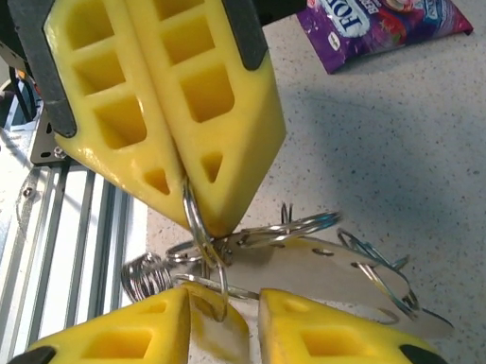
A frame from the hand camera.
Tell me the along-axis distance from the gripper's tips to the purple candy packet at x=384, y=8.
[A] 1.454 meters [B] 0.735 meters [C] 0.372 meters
C
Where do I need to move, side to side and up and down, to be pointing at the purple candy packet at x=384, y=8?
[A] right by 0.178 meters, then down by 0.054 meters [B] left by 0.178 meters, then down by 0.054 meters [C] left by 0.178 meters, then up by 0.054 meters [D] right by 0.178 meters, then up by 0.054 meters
D
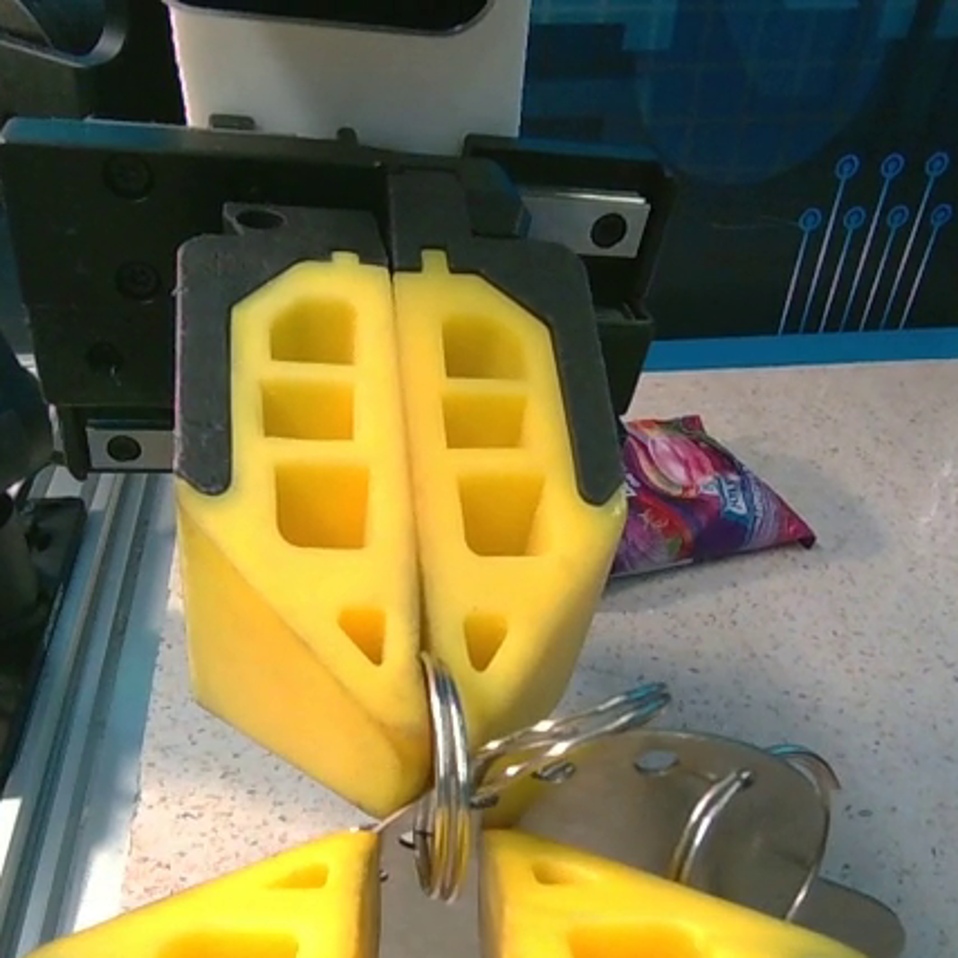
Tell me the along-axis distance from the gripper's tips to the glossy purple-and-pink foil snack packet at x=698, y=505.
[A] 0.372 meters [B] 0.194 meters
A
